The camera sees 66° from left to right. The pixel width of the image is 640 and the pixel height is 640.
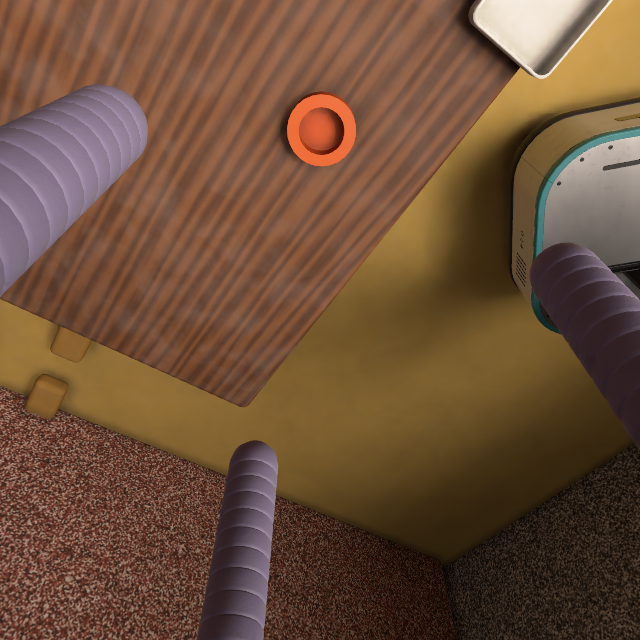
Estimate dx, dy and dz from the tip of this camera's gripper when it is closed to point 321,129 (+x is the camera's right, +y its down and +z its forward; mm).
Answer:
(3, -181, 338)

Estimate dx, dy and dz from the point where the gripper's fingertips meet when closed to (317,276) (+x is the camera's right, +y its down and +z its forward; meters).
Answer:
(-0.001, -0.046, 0.434)

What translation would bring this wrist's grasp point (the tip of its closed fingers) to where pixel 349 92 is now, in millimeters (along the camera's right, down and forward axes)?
(30, -209, 319)

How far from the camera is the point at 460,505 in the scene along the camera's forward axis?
205.8 cm

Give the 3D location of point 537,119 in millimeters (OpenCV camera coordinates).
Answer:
(523, -482, 1173)

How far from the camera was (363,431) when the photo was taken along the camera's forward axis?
5.908 ft

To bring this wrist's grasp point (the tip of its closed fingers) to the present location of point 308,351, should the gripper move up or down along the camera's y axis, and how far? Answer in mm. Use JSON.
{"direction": "down", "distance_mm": 108}

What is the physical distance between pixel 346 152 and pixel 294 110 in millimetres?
63

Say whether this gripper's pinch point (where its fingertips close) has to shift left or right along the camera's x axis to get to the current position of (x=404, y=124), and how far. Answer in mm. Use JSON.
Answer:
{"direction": "right", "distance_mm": 84}

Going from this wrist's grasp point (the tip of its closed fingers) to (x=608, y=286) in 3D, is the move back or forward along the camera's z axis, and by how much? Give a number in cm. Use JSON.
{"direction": "back", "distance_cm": 3.5}

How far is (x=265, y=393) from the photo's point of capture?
1693mm

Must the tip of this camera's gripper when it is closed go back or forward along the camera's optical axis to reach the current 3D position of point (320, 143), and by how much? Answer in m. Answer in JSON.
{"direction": "forward", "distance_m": 0.346}

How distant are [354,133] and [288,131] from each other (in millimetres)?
63

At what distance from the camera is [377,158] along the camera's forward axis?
1.625ft

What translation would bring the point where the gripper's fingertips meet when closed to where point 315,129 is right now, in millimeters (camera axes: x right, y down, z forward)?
(-3, -181, 338)

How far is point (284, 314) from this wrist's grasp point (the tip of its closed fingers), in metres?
0.467

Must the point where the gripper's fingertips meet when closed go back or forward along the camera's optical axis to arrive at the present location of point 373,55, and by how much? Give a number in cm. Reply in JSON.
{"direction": "forward", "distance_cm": 30.1}

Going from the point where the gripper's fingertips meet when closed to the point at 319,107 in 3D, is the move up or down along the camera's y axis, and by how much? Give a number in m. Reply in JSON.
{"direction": "up", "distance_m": 0.198}

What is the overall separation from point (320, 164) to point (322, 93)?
6.4 centimetres

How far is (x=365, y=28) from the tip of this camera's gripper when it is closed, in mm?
386
